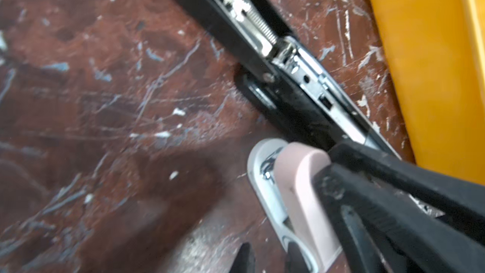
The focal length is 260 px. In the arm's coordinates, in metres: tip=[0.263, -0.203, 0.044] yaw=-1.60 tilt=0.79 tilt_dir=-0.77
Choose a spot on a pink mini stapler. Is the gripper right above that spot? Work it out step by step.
Pink mini stapler: at (300, 200)
Spot straight below the gripper: (224, 229)
Offset right in the picture ~ 0.015 m
Offset up in the picture ~ 0.017 m
Picture right, in the arm's axes = (cos(yaw), sin(yaw)) = (cos(-1.60), sin(-1.60)) = (-0.029, -1.000)
Picture up, in the arm's axes = (-sin(yaw), cos(yaw)) = (1.000, -0.029)
Move = offset right * picture right + offset up * picture up = 0.015 * (-0.029, -1.000) + 0.017 * (1.000, -0.029) = (0.017, -0.015) m
Target = tip + move = (0.263, -0.203) + (0.017, -0.015) = (0.280, -0.218) m
Distance to move = sqrt(0.017**2 + (-0.015)**2) = 0.023 m
Lined up (within 0.02 m)? 0.023 >= 0.02, so no
